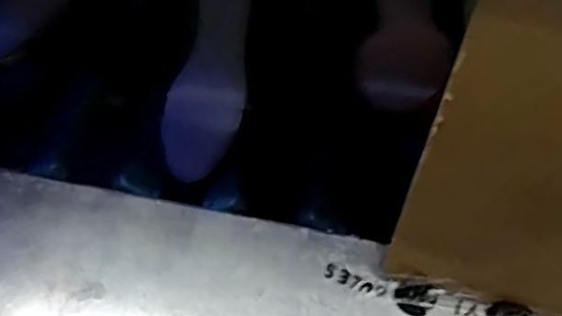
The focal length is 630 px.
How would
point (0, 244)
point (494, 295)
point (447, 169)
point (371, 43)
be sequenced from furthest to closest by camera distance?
point (371, 43) → point (0, 244) → point (494, 295) → point (447, 169)

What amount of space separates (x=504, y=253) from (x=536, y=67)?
171mm

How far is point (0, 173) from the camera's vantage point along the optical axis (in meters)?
0.631

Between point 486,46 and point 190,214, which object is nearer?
point 486,46

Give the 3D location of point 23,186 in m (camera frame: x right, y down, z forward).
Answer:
(-0.263, 0.029, 0.625)

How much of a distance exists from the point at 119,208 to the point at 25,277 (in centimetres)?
10.6

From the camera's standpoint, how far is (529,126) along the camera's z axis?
39.4cm

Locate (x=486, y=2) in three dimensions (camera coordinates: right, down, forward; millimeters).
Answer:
(102, -78, 321)

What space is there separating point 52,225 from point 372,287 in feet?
1.006

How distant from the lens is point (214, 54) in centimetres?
71.9

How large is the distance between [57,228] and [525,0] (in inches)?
18.13

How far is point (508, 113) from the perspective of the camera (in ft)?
1.277

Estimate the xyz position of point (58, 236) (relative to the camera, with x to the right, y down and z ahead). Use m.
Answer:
(-0.213, 0.074, 0.590)

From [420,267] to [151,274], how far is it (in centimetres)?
23.4

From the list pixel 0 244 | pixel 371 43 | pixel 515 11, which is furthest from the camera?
pixel 371 43

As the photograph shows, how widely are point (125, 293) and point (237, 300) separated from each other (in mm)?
101

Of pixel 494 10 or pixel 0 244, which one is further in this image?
pixel 0 244

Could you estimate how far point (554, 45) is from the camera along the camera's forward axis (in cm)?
33.9

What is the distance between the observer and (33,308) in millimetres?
551

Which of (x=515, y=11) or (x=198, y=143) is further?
(x=198, y=143)

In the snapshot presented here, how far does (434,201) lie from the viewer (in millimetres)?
464

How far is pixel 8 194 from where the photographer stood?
621mm

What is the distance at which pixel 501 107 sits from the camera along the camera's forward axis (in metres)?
0.386
